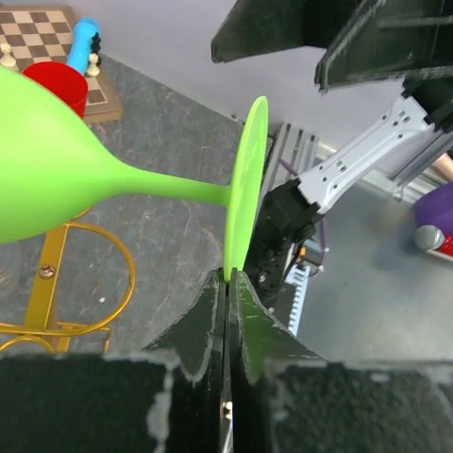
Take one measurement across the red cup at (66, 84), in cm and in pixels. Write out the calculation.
Physical span ≈ 7.6 cm
Edges: (38, 63), (86, 99)
Span in the image = sqrt((86 - 38)^2 + (99 - 63)^2) = 60 px
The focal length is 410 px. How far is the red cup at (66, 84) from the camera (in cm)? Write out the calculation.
Depth = focal length * physical span / span in the image = 410 * 7.6 / 60 = 51.9 cm
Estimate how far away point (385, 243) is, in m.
0.824
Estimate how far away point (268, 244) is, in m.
0.689
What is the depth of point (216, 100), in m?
0.861
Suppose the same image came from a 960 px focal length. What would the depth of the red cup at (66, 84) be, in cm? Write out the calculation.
Depth = focal length * physical span / span in the image = 960 * 7.6 / 60 = 121.6 cm
